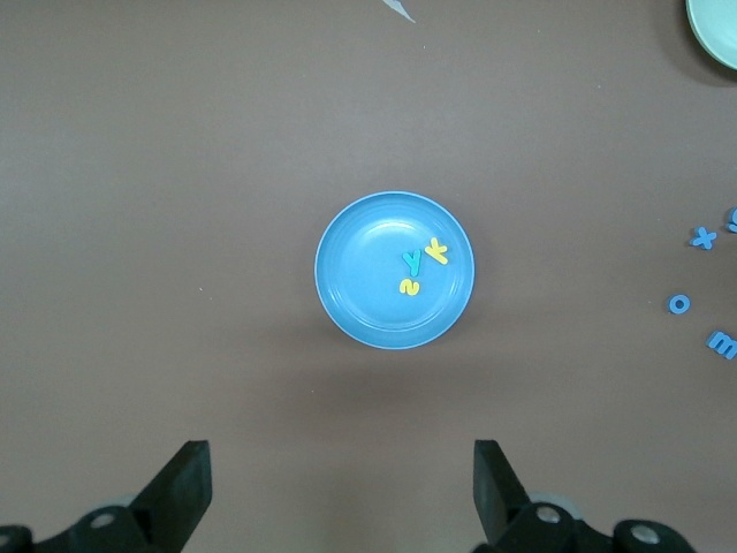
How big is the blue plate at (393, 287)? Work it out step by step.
Physical span ≈ 19.7 cm
Opposite edges: (314, 270), (473, 270)
Span in pixels = 473 - 314 = 159 px
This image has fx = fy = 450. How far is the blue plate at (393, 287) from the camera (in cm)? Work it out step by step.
Depth = focal length × physical span / span in pixels = 450 × 19.7 / 159 = 55.8 cm
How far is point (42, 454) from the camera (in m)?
0.638
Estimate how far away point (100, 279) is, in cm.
59.7
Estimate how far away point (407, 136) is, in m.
0.554
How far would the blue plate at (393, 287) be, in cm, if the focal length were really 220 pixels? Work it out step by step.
Depth = focal length × physical span / span in pixels = 220 × 19.7 / 159 = 27.3 cm
